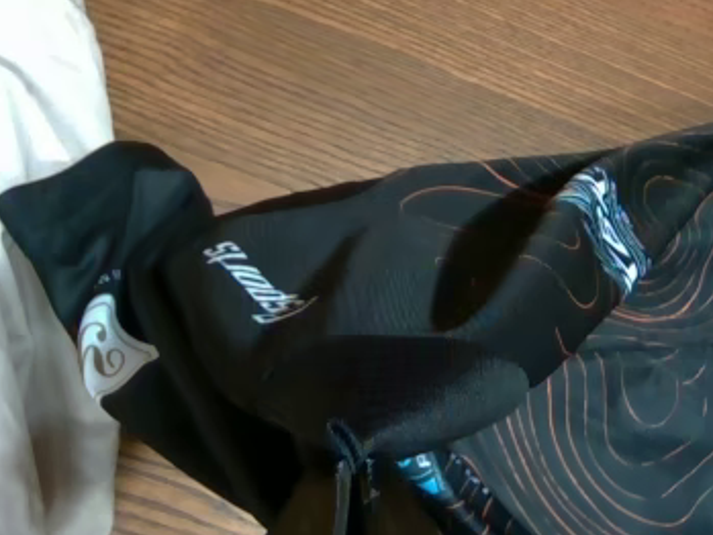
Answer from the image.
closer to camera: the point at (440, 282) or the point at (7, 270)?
the point at (7, 270)
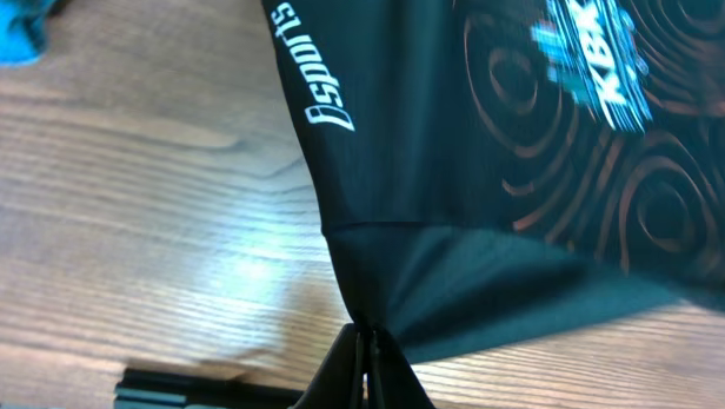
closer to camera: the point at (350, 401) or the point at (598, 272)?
the point at (350, 401)
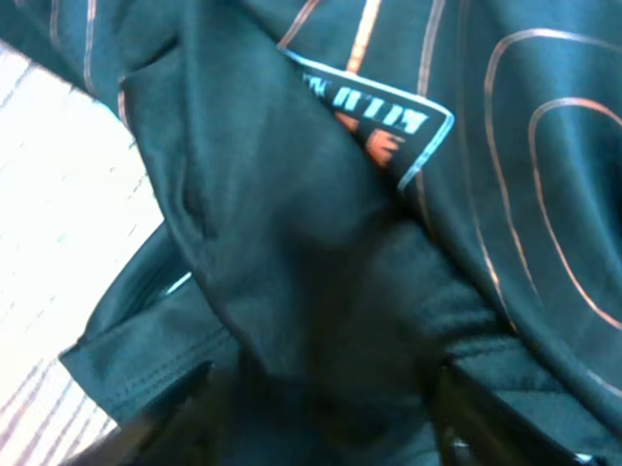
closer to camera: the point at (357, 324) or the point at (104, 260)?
the point at (357, 324)
